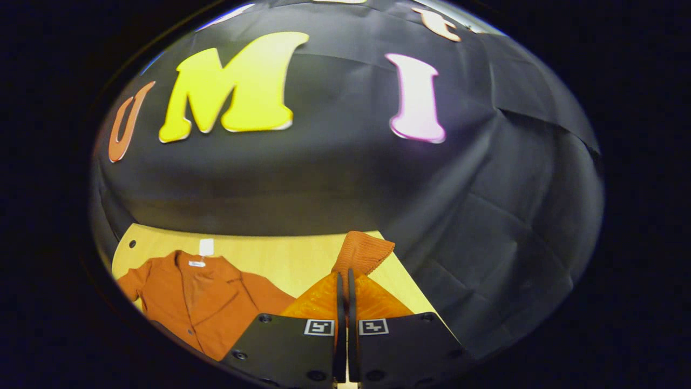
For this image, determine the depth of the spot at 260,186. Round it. 38 cm.
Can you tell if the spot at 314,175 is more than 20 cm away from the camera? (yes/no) Yes.
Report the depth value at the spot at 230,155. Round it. 31 cm.
